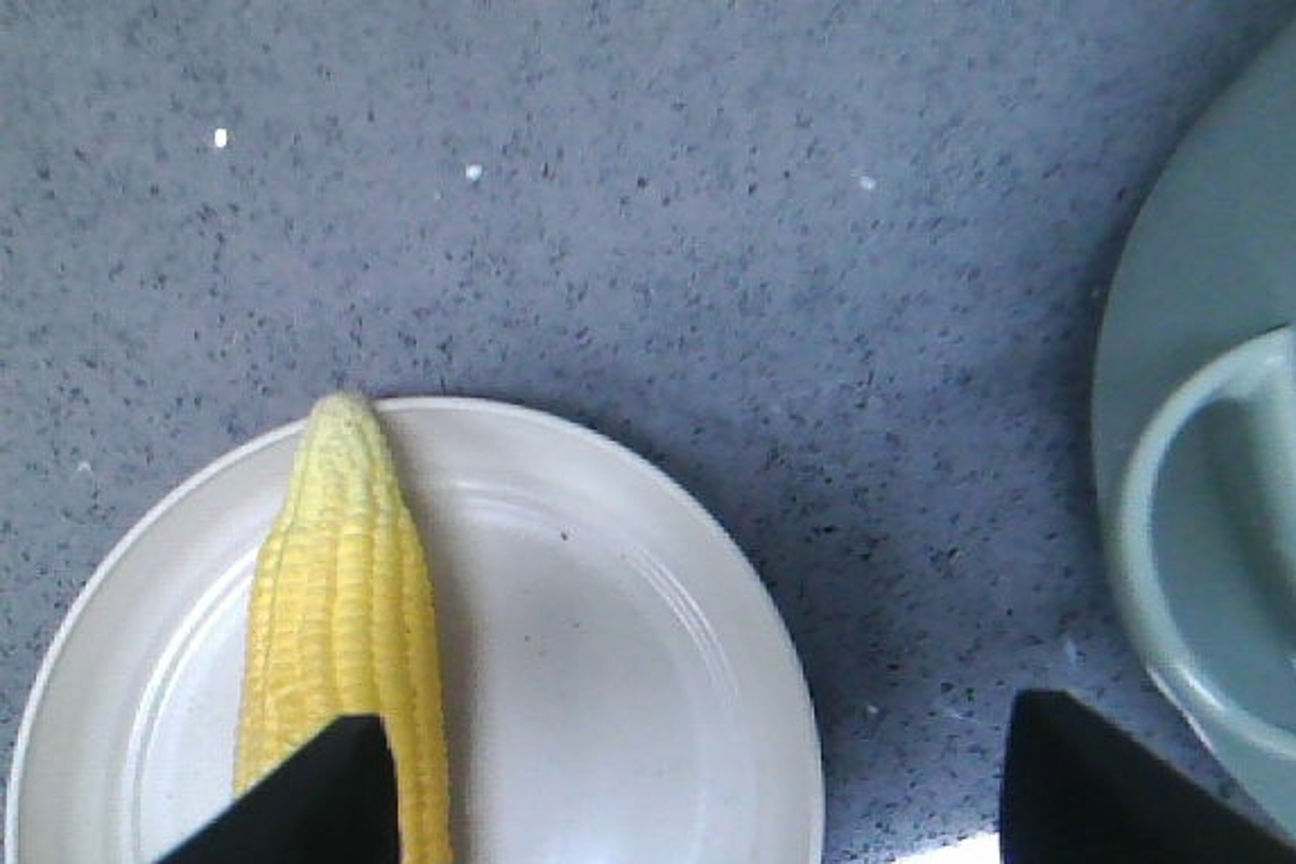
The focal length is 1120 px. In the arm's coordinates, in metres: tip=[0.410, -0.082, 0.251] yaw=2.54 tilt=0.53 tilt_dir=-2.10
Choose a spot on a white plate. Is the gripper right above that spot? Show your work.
White plate: at (641, 813)
Going straight down, the gripper lands at: (709, 710)
Gap right in the image ≈ -0.017 m
Gap up in the image ≈ -0.026 m
Image right, in the arm's axes = (cos(yaw), sin(yaw)) = (cos(2.54), sin(2.54)) = (-0.824, 0.566)
Image up, in the arm's axes = (-sin(yaw), cos(yaw)) = (-0.566, -0.824)
Move = gap right · image right + gap up · image up = -0.017 · (-0.824, 0.566) + (-0.026) · (-0.566, -0.824) = (0.029, 0.012) m
Goal = tip + move = (0.410, -0.082) + (0.029, 0.012) = (0.439, -0.070) m
Length of the move = √(0.029² + 0.012²) = 0.031 m
Lined up (within 0.02 m)? 0.031 ≥ 0.02, so no
